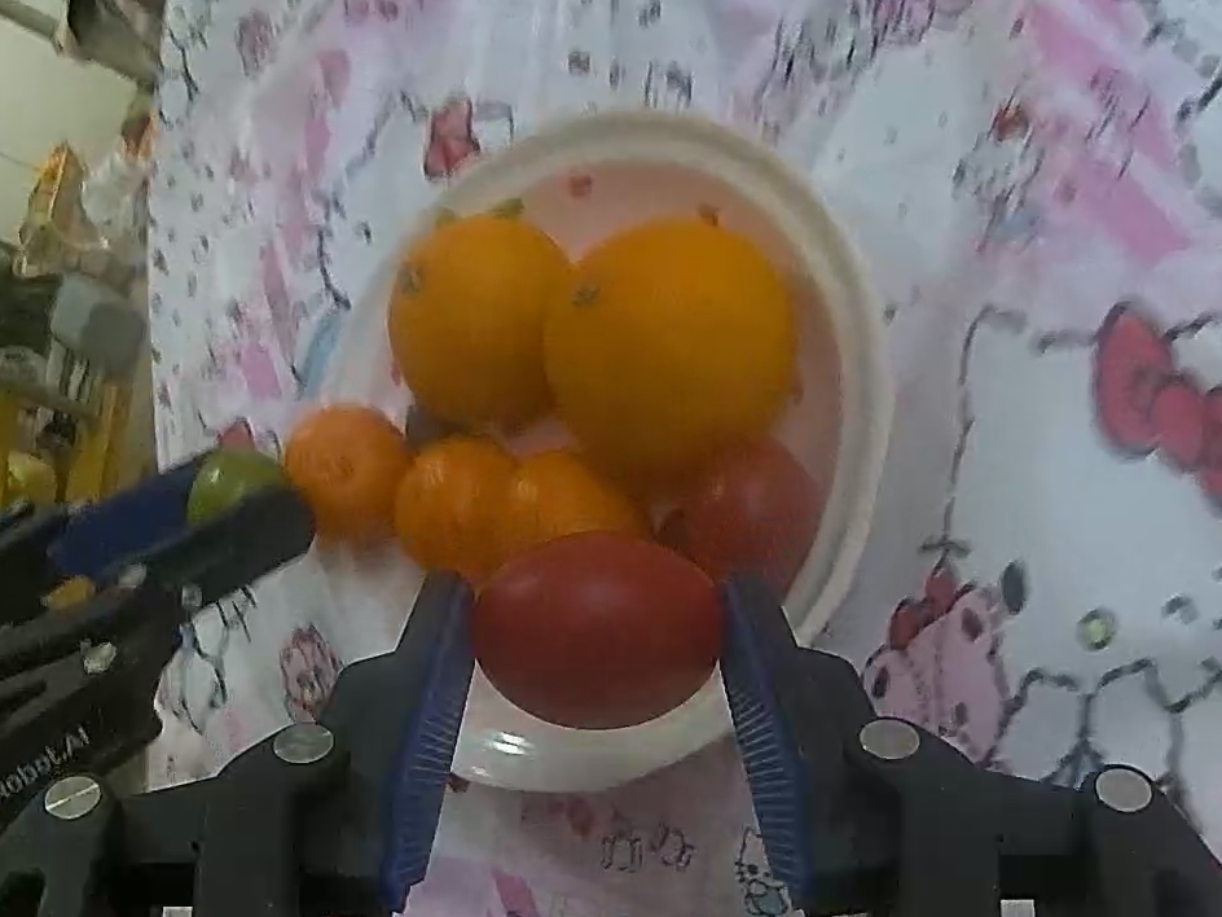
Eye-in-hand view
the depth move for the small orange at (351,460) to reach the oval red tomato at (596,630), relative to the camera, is closer
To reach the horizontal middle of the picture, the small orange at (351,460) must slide right.
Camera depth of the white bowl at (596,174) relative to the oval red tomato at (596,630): farther.
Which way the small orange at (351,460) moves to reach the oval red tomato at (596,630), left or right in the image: right.
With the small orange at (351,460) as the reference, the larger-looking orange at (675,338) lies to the right in the picture.
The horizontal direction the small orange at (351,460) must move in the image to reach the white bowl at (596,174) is right.
